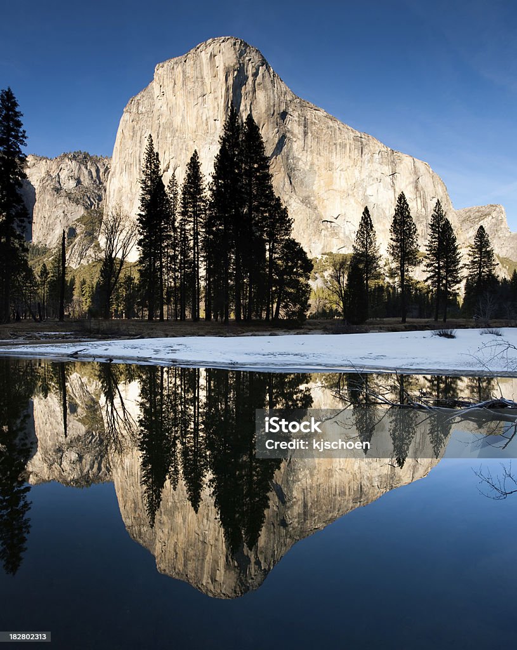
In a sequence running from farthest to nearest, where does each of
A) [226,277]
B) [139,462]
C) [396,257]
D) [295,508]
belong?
[396,257] > [226,277] > [139,462] > [295,508]

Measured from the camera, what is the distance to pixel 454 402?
689 cm

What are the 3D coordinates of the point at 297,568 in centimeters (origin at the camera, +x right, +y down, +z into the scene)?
(24, 149, 244)

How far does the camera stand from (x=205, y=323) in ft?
106

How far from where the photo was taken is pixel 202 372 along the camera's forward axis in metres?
12.0

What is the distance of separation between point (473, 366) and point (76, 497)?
38.8ft

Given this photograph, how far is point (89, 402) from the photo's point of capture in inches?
291

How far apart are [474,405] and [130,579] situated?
18.4 feet

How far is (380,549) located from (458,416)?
4.35 meters

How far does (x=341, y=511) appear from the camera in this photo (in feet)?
10.8

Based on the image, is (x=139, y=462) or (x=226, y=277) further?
(x=226, y=277)

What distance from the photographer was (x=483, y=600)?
2125mm

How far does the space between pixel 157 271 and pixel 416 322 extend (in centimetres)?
3035

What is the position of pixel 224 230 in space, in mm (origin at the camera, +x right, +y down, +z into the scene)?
(-2727, -7550, 31734)

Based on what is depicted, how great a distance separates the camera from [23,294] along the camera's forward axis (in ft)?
181

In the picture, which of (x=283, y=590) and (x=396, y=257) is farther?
(x=396, y=257)

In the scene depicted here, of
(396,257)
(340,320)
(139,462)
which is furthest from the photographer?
(396,257)

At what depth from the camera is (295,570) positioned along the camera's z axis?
2422 mm

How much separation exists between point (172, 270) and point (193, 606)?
1981 inches

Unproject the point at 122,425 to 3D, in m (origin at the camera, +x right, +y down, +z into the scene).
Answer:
(-1.99, 1.47, 5.82)

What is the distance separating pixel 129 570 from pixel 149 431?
313 cm

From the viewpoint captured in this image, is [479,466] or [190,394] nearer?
[479,466]

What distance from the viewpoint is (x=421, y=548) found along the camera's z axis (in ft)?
8.77
